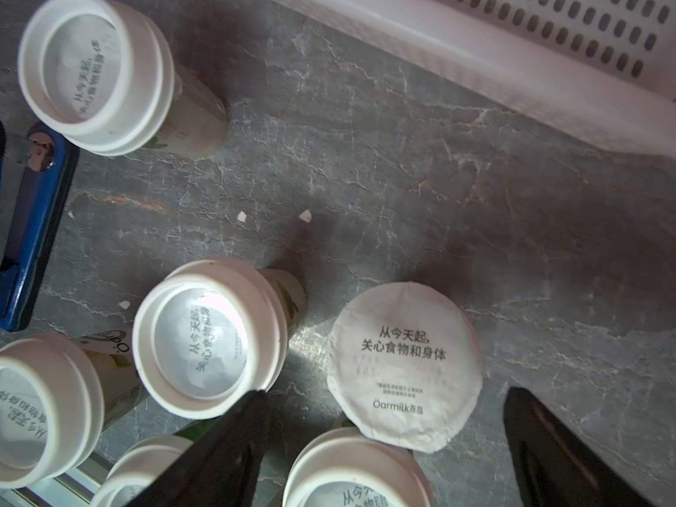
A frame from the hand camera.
(1) How big is the sideways gap from the hand to the flat white foil lid at column 404, row 364, and which way?
Solution: 0.4 in to the right
(2) Depth of the flat white foil lid at column 404, row 364 from the viewer?
Solution: Approximately 5.5 in
